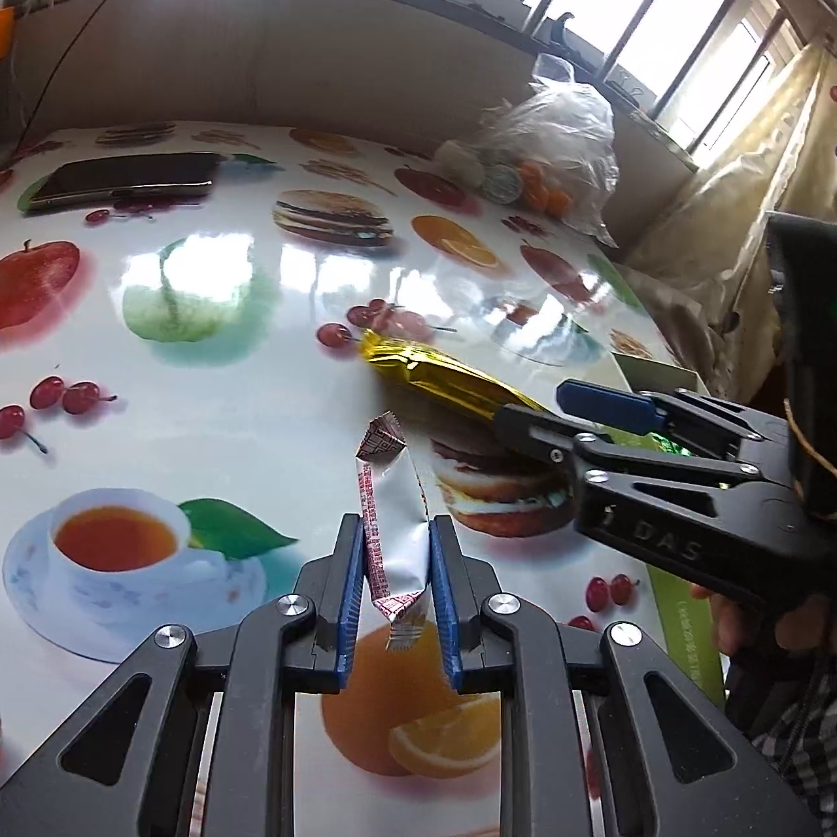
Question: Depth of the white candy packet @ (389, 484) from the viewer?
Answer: Its depth is about 0.12 m.

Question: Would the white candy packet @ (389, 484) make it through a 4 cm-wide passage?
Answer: yep

